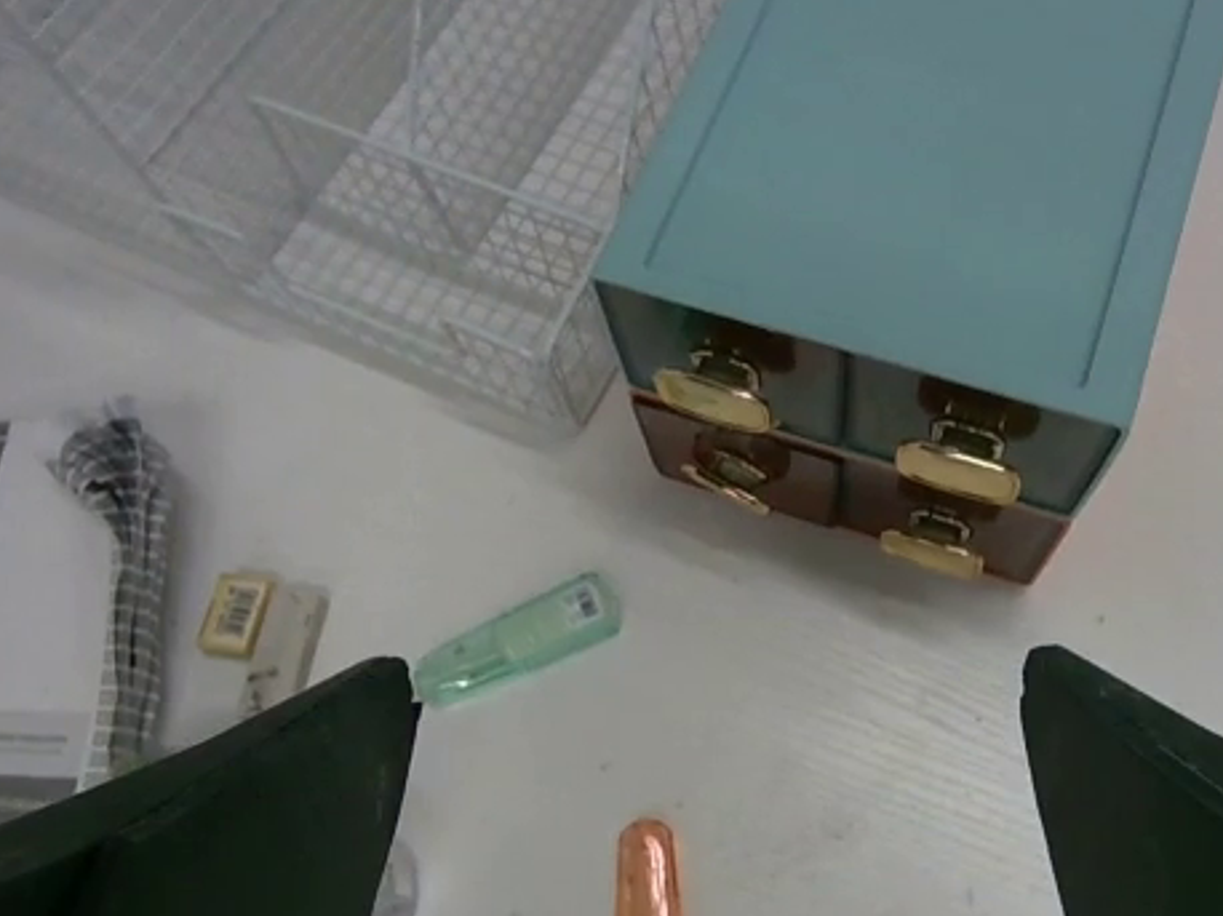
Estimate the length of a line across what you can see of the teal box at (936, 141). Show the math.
Actual span: about 15.9 cm
Endpoints: (689, 74), (1183, 209)
Span in pixels = sqrt((1183 - 689)^2 + (209 - 74)^2) = 512 px
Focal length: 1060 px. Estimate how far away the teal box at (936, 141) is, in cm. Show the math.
Distance = focal length * actual span / span in pixels = 1060 * 15.9 / 512 = 32.9 cm
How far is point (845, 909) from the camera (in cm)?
38.6
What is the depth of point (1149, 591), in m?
0.422
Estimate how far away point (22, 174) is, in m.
0.533
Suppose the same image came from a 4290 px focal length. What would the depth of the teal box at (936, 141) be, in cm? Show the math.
Distance = focal length * actual span / span in pixels = 4290 * 15.9 / 512 = 133.2 cm
